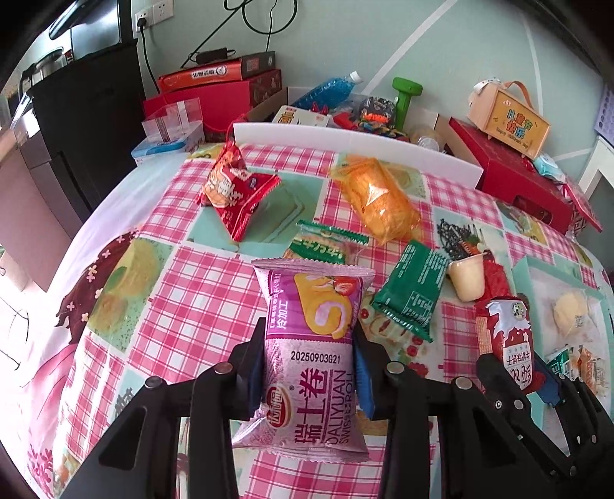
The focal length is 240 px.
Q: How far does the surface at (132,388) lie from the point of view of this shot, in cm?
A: 12.9 cm
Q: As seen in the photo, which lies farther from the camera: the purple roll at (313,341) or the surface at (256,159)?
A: The surface at (256,159)
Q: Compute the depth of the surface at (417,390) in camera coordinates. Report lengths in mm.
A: 64 mm
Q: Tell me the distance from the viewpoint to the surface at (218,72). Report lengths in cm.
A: 33.6 cm
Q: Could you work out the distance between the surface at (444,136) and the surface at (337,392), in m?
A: 0.591 m
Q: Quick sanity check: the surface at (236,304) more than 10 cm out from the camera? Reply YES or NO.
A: YES
